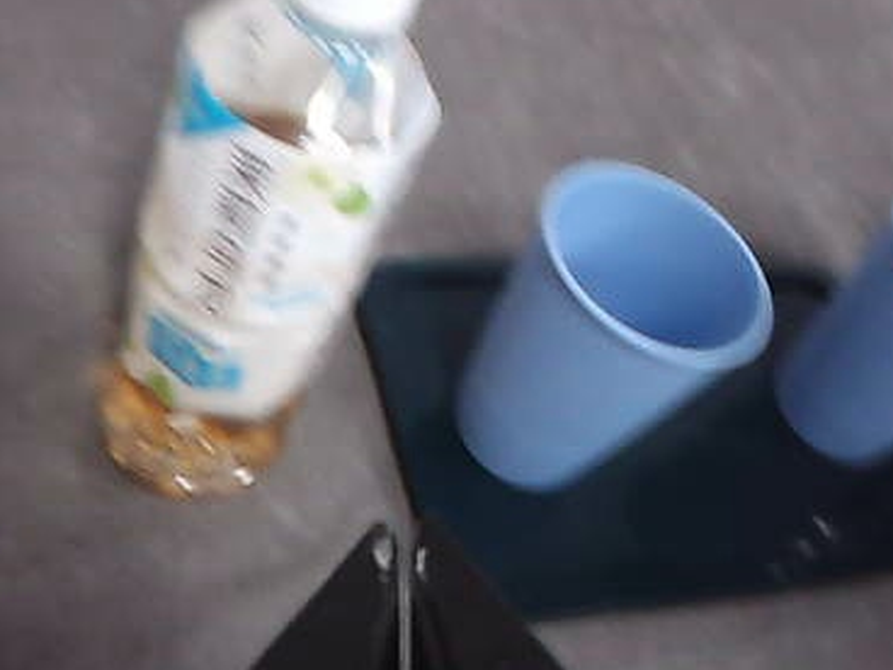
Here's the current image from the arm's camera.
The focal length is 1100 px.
If you convert top-origin pixel y to y-up coordinates using y' = height - y, which has the larger y', the blue cup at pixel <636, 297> or the bottle at pixel <302, 120>? -> The bottle
Would cropping away the left half of this picture keep the blue cup in view? -> Yes
If the robot shifts sideways to the camera's right, does it go toward or away from the blue cup? -> Toward
If this scene were split into depth-ordered layers for compositing, would the layer for the bottle at pixel <302, 120> sit below the layer for the blue cup? -> No
Left or right: which direction should I push the bottle at pixel <302, 120> to widen its gap from the photo's centre line? -> Left
Does a rightward nudge carry the bottle at pixel <302, 120> toward the centre or away from the centre of the image? -> Toward the centre
